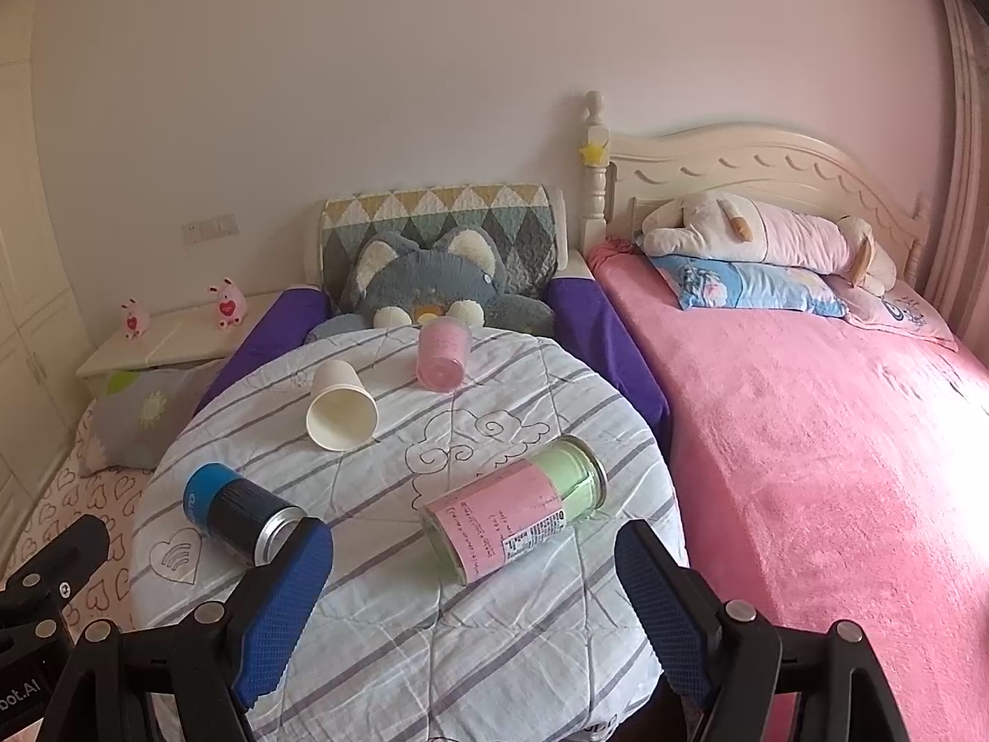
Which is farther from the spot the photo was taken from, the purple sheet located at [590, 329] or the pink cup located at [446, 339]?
the purple sheet

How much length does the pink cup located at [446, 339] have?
Roughly 9.2cm at its longest.

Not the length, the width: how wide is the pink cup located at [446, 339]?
Somewhere near 5.8cm.

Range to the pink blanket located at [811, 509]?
That's 49.2cm.

